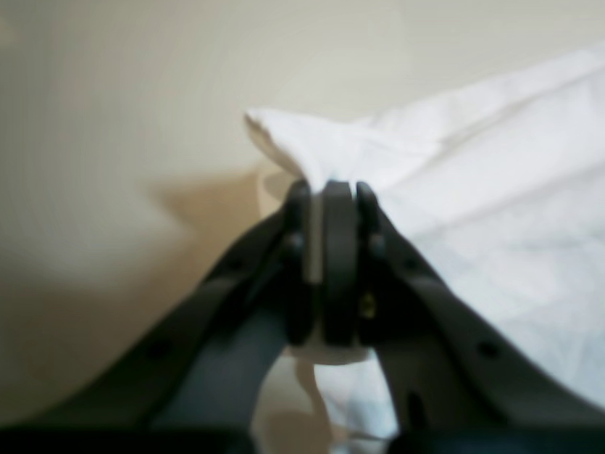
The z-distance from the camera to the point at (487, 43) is 6in.
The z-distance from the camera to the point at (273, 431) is 8in.
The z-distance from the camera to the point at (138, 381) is 2in.
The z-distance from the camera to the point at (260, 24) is 7in.
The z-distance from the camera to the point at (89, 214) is 9in.
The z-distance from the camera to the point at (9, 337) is 11in.
